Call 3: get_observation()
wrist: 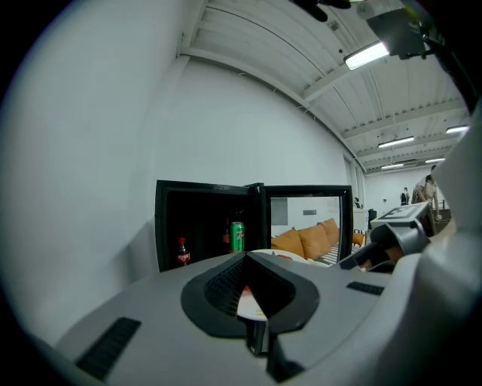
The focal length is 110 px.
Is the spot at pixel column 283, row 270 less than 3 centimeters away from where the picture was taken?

No

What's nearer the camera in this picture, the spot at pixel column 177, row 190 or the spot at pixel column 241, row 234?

The spot at pixel column 177, row 190

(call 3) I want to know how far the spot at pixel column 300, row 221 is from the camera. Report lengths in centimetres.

42 centimeters

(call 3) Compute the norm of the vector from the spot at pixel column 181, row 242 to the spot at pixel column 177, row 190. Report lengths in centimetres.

24 centimeters

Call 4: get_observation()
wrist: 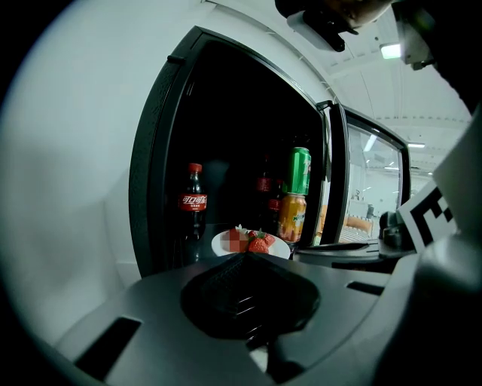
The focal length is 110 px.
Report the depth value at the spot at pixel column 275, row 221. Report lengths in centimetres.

30 centimeters

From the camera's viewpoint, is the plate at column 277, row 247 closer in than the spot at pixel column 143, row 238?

No

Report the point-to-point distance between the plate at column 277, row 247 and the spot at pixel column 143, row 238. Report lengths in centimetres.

21 centimeters

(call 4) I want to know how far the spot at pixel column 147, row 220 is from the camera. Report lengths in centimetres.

9 centimeters

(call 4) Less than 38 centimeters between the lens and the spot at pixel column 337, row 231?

Yes

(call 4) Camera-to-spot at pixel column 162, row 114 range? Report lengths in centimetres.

8 centimeters

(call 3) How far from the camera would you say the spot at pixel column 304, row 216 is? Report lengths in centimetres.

42 centimeters

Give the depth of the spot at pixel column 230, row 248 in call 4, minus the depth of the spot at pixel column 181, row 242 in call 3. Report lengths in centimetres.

-23 centimeters

